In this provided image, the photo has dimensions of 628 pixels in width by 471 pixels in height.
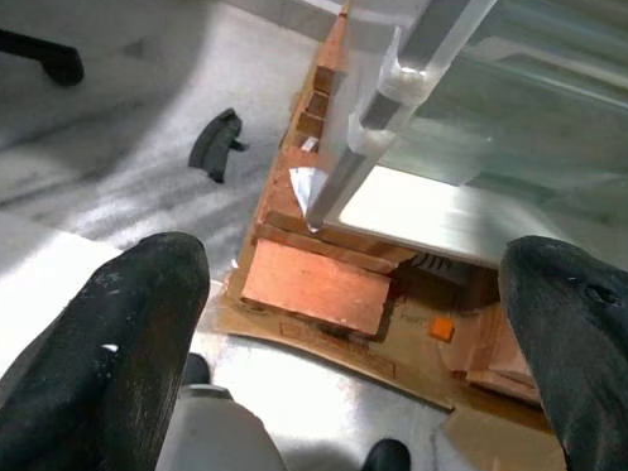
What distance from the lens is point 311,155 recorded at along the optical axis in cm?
64.6

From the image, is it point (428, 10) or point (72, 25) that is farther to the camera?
point (72, 25)

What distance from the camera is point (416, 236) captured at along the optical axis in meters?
0.59

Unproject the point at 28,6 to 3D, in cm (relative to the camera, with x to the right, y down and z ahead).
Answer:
(-48.8, -39.1, 86.0)

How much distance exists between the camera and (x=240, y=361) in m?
0.75

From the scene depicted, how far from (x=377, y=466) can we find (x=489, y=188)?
0.42m

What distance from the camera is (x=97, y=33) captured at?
0.86 meters

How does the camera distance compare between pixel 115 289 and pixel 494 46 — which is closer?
pixel 115 289

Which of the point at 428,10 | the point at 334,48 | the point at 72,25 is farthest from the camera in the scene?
the point at 72,25

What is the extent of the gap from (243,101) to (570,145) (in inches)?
21.20

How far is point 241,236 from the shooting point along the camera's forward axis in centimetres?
79.6

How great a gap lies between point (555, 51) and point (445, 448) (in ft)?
1.99

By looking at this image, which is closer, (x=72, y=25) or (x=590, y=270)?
(x=590, y=270)

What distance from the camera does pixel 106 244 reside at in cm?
75.8

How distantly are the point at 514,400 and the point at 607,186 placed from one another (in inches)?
14.05

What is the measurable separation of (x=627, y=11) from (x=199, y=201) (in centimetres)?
60.4

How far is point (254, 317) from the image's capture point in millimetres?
733

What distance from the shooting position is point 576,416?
0.244ft

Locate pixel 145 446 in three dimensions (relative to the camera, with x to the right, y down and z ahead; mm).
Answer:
(-24, 30, 73)

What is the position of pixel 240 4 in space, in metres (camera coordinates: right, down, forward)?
(-0.130, -0.409, 0.888)

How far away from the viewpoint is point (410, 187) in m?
0.60

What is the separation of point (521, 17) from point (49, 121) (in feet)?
2.36

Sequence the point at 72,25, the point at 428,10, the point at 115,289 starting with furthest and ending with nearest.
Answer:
the point at 72,25, the point at 428,10, the point at 115,289
